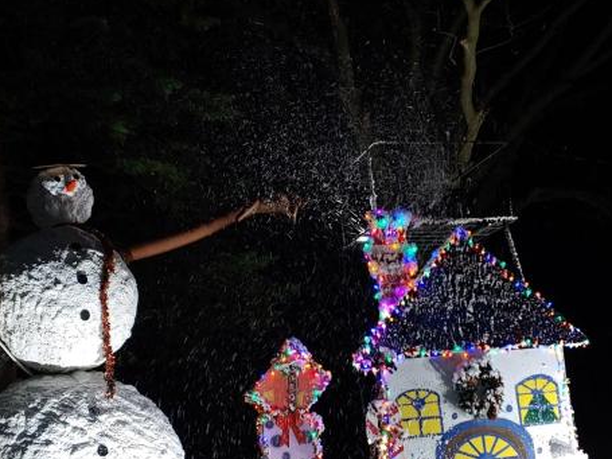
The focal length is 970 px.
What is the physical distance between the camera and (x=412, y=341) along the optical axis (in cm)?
771

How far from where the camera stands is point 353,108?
12.2m

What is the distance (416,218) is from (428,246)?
67cm

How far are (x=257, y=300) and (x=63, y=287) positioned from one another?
444cm

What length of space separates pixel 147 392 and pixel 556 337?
8.31 meters

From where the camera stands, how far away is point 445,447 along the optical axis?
302 inches

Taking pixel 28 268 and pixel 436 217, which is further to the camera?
pixel 436 217

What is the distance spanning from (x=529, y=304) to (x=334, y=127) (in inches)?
215

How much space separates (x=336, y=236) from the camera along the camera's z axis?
14.2 meters

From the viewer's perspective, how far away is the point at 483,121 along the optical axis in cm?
1286

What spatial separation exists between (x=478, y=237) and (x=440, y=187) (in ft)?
6.64

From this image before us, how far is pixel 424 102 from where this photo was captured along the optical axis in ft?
41.4

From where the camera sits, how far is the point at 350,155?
41.3 feet

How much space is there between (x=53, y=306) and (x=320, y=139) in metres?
6.79

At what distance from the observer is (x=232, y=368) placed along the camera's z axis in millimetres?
15917

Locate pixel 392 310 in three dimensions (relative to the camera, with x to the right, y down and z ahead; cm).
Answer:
(70, 66, 789)

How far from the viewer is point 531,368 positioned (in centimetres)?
797

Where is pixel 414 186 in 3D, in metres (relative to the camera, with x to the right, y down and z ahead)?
(1.34, -0.53, 11.90)

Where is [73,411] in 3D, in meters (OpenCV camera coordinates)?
(-1.52, 1.19, 6.36)

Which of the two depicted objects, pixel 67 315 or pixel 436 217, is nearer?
pixel 67 315
